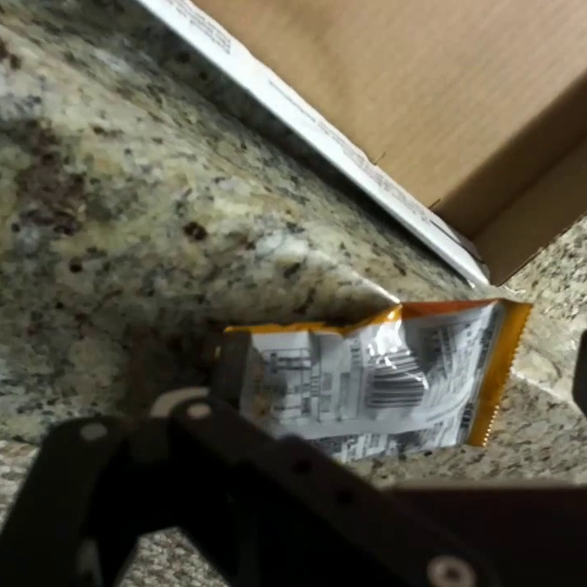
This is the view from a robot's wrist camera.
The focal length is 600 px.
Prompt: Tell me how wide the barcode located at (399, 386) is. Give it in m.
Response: 0.019m

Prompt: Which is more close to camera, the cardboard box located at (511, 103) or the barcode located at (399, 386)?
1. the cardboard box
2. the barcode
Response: 2

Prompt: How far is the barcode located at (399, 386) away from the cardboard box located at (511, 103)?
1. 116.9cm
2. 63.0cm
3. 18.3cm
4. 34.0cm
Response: 3

